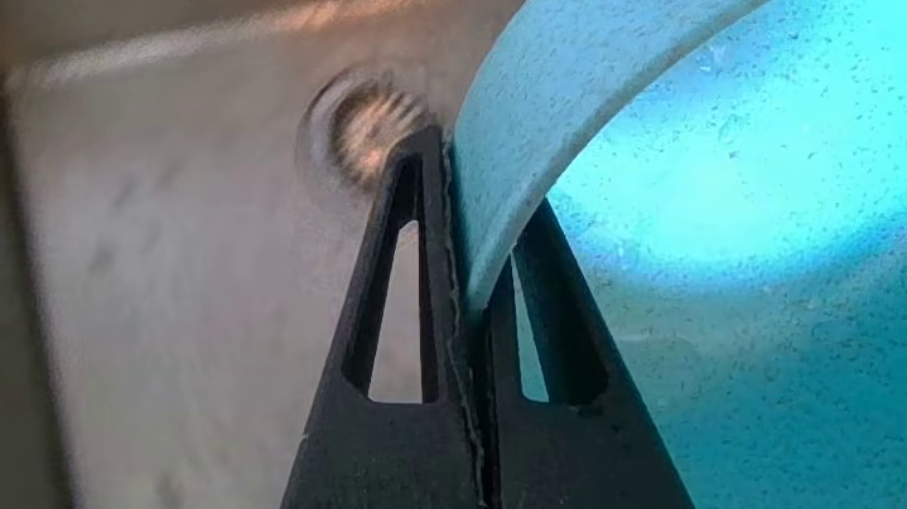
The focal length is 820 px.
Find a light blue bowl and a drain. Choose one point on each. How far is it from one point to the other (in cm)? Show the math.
Light blue bowl: at (825, 90), depth ≈ 14.2 cm
Drain: at (365, 115), depth ≈ 55.0 cm
Gap across the image ≈ 9.3 cm
Depth gap = 55.0 - 14.2 = 40.8 cm
Straight-line distance = √(gap across the image² + depth gap²) = √(9.3² + 40.8²) = 41.8 cm
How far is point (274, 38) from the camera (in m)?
0.555
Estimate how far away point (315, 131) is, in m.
0.543
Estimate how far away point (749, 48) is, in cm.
13.9
